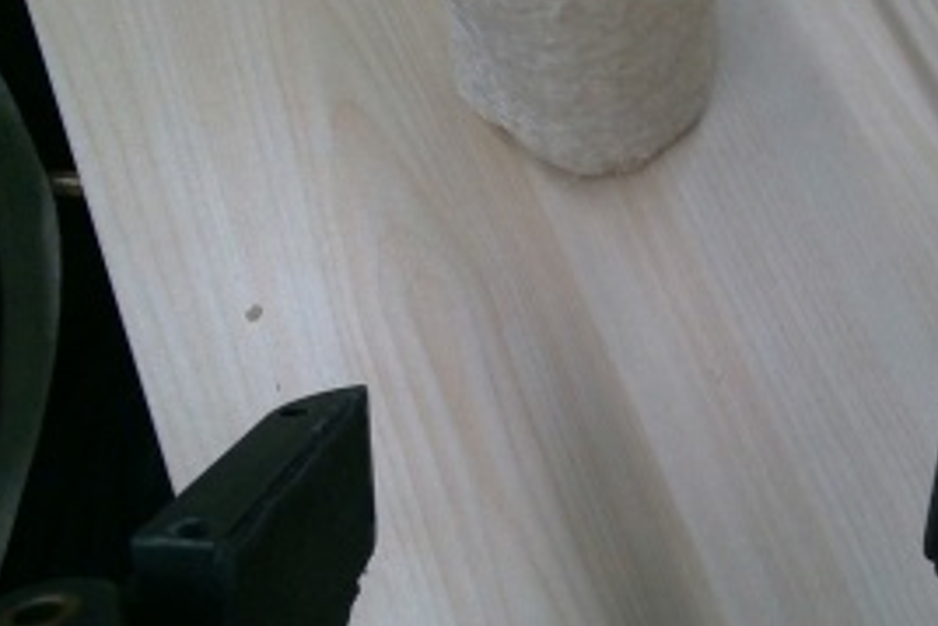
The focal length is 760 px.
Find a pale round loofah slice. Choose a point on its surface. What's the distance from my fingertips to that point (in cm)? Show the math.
Where the fingertips would meet: pixel (635, 432), depth ≈ 11.2 cm
Pale round loofah slice: pixel (586, 29), depth ≈ 13.7 cm
Forward = object depth - fingertip depth = 13.7 - 11.2 = 2.5 cm
Right of the fingertips ≈ -0.7 cm
Down from the fingertips ≈ -7.1 cm
Straight-line distance = sqrt(forward^2 + right^2 + down^2) = sqrt(2.5^2 + (-0.7)^2 + (-7.1)^2) = 7.6 cm
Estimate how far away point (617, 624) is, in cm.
16.9
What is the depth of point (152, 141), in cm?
19.8
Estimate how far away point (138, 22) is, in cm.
20.5
